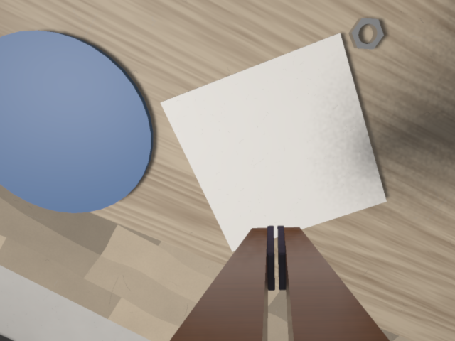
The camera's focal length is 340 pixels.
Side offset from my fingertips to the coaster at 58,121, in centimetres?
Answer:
I'd say 10.7 centimetres left.
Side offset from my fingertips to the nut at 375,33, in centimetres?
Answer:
I'd say 4.6 centimetres right.
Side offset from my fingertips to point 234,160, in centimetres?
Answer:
I'd say 2.1 centimetres left.
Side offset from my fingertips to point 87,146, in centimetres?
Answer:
I'd say 9.5 centimetres left.
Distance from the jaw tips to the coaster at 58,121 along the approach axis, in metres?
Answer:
Estimated 0.075 metres.
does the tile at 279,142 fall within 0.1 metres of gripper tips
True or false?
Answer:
true
